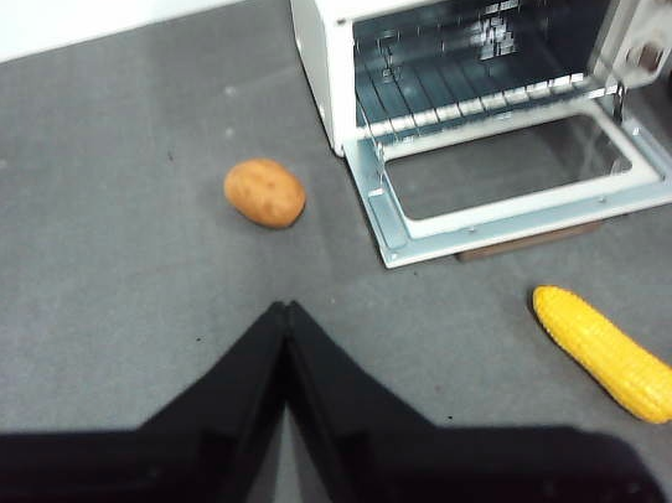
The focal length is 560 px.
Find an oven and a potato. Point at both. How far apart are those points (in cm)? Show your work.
Oven: pixel (474, 71), depth ≈ 64.9 cm
Potato: pixel (264, 191), depth ≈ 56.1 cm
Difference across the image ≈ 27.6 cm
Depth difference = 64.9 - 56.1 = 8.8 cm
Straight-line distance = sqrt(difference across the image^2 + depth difference^2) = sqrt(27.6^2 + 8.8^2) = 29.0 cm
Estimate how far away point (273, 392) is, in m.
0.102
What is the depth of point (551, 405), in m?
0.459
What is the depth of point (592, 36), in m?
0.577
